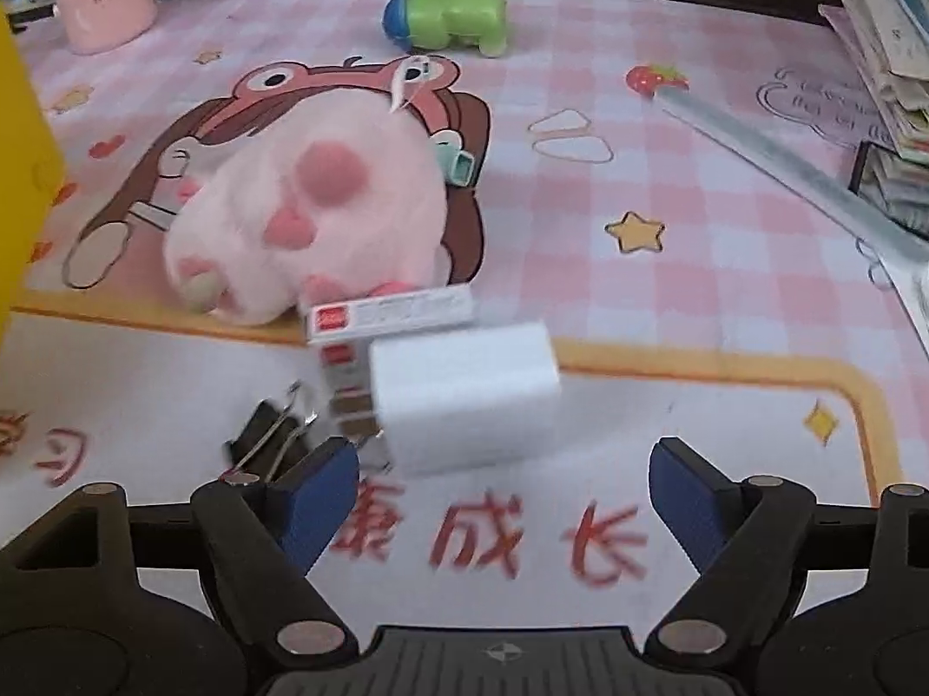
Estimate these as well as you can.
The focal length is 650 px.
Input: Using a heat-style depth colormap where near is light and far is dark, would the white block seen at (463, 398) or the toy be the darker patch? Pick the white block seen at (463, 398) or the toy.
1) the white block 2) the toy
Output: 2
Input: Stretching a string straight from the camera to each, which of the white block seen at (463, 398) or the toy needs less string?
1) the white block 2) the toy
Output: 1
